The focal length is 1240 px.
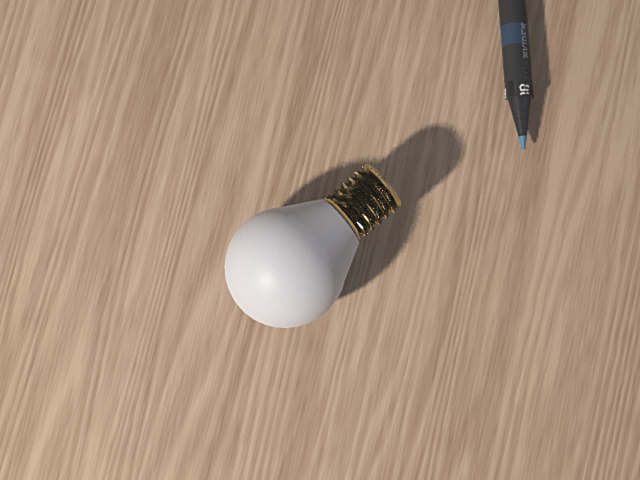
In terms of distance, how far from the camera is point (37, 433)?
0.563 metres

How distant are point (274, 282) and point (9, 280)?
0.436ft

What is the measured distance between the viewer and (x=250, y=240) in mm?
532

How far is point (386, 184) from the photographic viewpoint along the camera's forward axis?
54.7cm

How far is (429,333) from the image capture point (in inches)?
22.70

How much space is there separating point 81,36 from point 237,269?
0.483 feet

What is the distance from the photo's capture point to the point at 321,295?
0.533m

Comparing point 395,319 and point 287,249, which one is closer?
point 287,249

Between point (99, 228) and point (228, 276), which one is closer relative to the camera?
point (228, 276)

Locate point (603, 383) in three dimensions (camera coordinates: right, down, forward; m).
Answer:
(0.132, 0.067, 0.576)

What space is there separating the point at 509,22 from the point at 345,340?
0.556 ft

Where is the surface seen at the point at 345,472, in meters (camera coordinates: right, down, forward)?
(0.012, 0.106, 0.565)

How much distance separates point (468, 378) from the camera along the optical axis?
1.883 feet

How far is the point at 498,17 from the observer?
602mm

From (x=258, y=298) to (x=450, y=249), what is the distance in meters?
0.104

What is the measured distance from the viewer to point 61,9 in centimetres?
59.4

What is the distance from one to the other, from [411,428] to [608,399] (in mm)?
93

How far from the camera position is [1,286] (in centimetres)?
57.2

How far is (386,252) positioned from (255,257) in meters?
0.079

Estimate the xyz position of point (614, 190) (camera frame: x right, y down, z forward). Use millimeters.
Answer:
(140, -24, 591)
